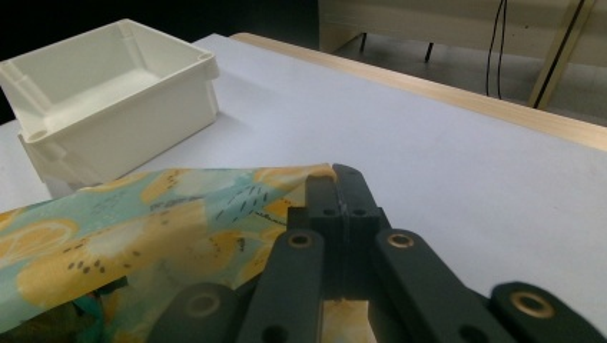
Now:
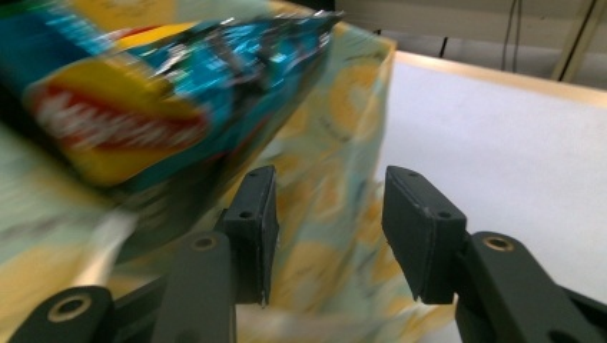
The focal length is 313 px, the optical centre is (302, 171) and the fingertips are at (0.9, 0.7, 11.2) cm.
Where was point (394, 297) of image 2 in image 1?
out of view
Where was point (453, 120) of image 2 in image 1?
[430, 157]
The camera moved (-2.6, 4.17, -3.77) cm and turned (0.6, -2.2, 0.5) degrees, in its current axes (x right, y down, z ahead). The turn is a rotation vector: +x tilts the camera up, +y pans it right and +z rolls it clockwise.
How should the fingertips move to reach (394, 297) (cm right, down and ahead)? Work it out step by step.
Same point in image 1: out of view, so can't triangulate
Depth: about 18.6 cm
Right of the camera = (x - centre x) * depth / focal length = (394 - 302) * 18.6 / 313 = 5.5 cm
Down from the camera = (y - centre y) * depth / focal length = (297 - 171) * 18.6 / 313 = 7.5 cm
From the fingertips = (right, down, depth) - fingertips = (5.5, 7.5, 18.6) - (0.9, 0.7, 11.2) = (4.6, 6.8, 7.4) cm
Between the fingers? no
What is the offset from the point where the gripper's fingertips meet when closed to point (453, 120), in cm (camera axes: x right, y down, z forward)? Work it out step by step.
Same point in image 1: (430, 157)
Lens distortion: small
Without the rotation = (430, 157) rotated by (-0.6, 2.2, -0.5) degrees = (444, 159)
Shift in y = 159 - 120 = 39 px
Pixels from centre = 159 - 171 = -12 px
Depth = (focal length * move down - pixels from centre * move ahead) / shift = (313 * 4.17 - (-12) * (-3.77)) / 39 = (1305.21 - 45.24) / 39 = 1259.97 / 39 = 32.3 cm
Right of the camera = (x - centre x) * depth / focal length = (453 - 302) * 32.3 / 313 = 15.6 cm
Down from the camera = (y - centre y) * depth / focal length = (120 - 171) * 32.3 / 313 = -5.3 cm
From the fingertips = (right, down, depth) - fingertips = (15.6, -5.3, 32.3) - (0.9, 0.7, 11.2) = (14.7, -6.0, 21.1) cm
Between the fingers? no
